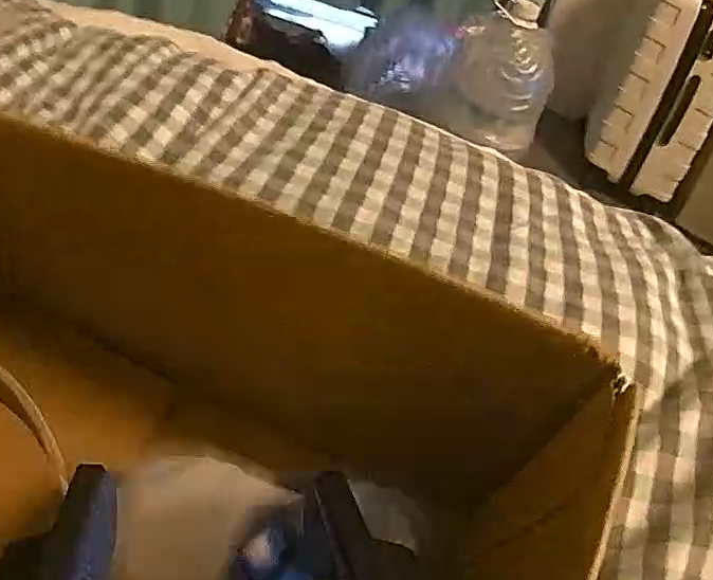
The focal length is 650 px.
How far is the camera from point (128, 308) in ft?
0.686

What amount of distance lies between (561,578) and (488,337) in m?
0.058

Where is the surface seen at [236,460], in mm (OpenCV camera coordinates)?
(-41, 61, 223)

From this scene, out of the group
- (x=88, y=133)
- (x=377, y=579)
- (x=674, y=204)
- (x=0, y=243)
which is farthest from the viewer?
(x=674, y=204)

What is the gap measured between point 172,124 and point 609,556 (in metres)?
0.299

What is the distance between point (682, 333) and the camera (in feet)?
0.969

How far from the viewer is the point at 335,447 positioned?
0.224 meters

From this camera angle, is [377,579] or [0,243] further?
[0,243]

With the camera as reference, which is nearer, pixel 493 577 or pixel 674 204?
pixel 493 577

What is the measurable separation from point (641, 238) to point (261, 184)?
0.229 metres

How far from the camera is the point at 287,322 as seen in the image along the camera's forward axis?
18.0cm

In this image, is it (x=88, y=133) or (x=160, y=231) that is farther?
(x=88, y=133)

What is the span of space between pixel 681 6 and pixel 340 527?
5.442ft

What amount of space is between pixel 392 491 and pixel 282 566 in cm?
11.5

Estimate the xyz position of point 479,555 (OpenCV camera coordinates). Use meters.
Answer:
(0.040, 0.077, 0.181)

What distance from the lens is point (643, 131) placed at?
158.8cm

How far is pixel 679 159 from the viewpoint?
5.214ft

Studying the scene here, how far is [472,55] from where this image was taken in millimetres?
1425

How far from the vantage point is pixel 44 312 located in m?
0.237

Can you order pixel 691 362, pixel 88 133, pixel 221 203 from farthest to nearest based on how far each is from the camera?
pixel 88 133, pixel 691 362, pixel 221 203

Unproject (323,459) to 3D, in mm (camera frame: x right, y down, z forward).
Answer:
(-11, 61, 229)

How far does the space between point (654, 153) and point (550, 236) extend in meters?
1.503

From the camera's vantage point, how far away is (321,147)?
34.0cm
